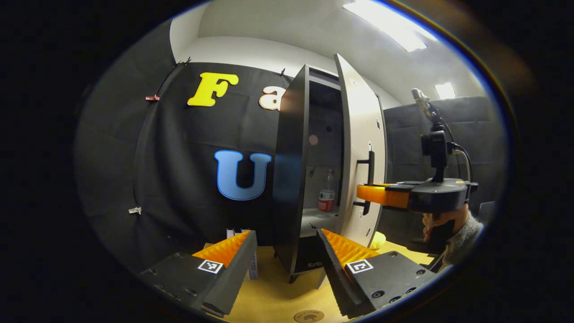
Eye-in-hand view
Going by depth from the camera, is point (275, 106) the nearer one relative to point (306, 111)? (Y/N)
N
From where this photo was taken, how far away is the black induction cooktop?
No black induction cooktop visible
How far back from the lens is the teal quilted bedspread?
Not found
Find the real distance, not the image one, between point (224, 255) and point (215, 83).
About 39.6 in
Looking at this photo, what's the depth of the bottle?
About 22.0 in
